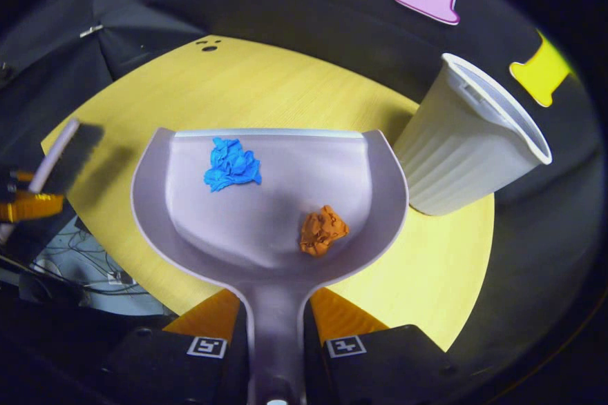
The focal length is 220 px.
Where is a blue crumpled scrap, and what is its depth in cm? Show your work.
Pixel: (231, 165)
Opposite edges: (209, 164), (260, 164)
Apparent span = 260 - 209 = 51 px
Real span ≈ 4.4 cm
Depth = focal length * real span / apparent span = 220 * 4.4 / 51 = 19.0 cm
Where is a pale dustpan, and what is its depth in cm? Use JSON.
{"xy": [273, 210], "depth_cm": 17.5}
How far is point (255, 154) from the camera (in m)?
0.191
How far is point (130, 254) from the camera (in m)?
0.219
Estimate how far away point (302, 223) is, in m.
0.172
